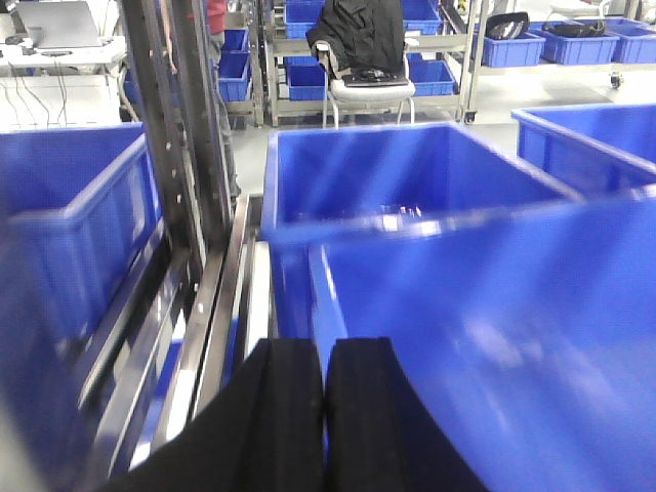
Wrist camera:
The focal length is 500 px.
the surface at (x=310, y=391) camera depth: 9.4 cm.
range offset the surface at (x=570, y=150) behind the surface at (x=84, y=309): 19.5 cm.
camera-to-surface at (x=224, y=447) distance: 7.7 cm.
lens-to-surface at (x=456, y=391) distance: 49.8 cm.
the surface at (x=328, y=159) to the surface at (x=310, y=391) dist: 84.9 cm.
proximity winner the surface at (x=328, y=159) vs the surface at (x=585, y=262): The surface at (x=585, y=262).
